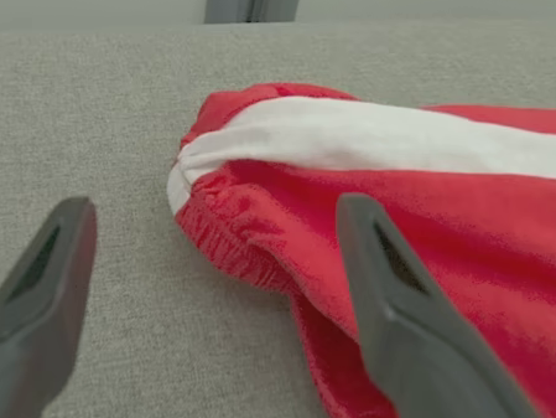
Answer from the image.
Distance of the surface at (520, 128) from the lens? 0.196 meters
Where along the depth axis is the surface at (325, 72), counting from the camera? 0.342 meters
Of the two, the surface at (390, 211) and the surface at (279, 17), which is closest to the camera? The surface at (390, 211)
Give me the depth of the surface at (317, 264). 0.174 meters
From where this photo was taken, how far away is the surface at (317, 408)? 0.205 meters
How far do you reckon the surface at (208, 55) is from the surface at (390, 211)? 0.198 meters
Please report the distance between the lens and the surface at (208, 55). 0.341 meters
